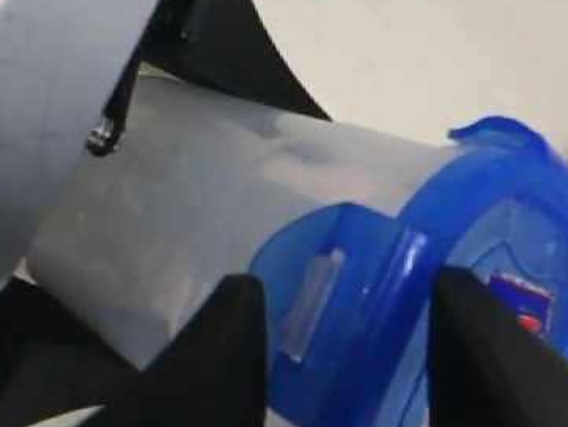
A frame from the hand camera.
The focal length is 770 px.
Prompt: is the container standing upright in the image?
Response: No, it's tilted over.

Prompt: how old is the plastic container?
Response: Can't tell its age from the photo.

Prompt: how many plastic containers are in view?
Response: There is one plastic container.

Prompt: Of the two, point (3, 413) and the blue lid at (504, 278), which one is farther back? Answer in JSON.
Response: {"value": "point (3, 413)"}

